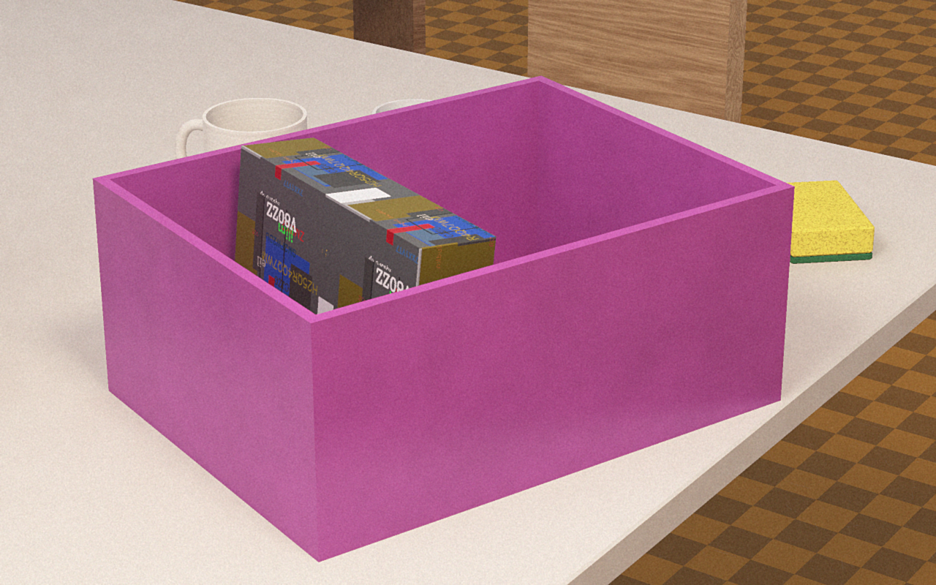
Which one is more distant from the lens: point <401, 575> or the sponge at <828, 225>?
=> The sponge at <828, 225>.
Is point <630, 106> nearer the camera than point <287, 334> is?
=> No.
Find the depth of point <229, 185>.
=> 1.62 metres.
